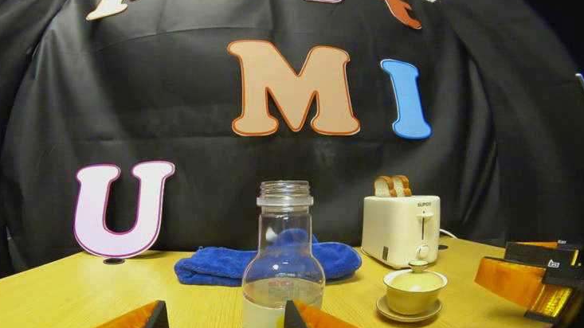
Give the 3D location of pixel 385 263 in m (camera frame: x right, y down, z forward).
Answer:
(0.207, 0.223, 0.473)

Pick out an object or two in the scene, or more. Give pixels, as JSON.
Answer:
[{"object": "yellow lidded teacup", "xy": [414, 288]}]

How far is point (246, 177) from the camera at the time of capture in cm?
61.6

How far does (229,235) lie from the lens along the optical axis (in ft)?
1.95

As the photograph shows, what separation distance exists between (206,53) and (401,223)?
26.24 inches

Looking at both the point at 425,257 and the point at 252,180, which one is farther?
the point at 252,180

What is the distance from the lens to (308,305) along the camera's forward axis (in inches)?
4.99

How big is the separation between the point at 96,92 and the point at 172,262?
56.8 cm

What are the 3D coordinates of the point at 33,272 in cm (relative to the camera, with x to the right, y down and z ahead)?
(-49.3, 23.1, 25.5)

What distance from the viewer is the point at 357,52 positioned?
0.75 m

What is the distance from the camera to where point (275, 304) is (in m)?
0.14

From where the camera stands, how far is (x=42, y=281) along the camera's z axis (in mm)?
237

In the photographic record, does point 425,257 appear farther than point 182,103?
No

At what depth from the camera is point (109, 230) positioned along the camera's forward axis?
0.47 metres

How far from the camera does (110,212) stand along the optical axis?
515 mm

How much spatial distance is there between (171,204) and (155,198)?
0.05m

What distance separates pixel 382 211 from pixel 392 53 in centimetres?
62.9
